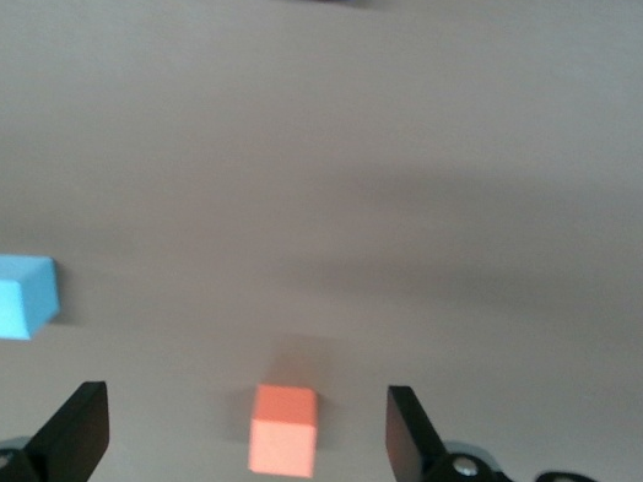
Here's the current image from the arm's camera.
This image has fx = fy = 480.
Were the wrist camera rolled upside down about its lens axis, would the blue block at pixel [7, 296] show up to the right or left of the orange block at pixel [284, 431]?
right
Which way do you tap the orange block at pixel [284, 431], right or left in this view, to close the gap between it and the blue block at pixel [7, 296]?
left
